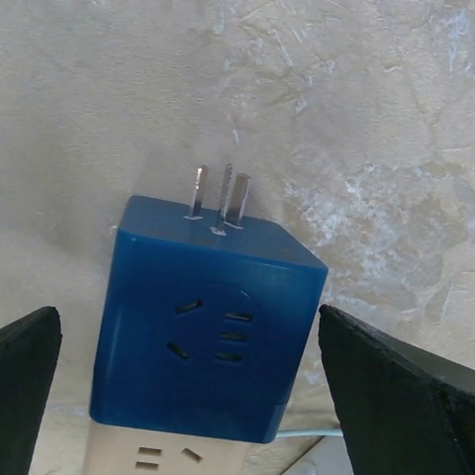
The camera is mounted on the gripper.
To stop the white adapter at <127, 450> from being pushed sideways into the blue adapter at <217, 279>, which side of the white adapter at <127, 450> should a stopper go on, left or right, as the camera sees it? Answer: right
When the white adapter at <127, 450> is spotted after the blue adapter at <217, 279> during a straight side-to-side glance across the photo, toward which side, right or left, is the glance moving? Answer: left
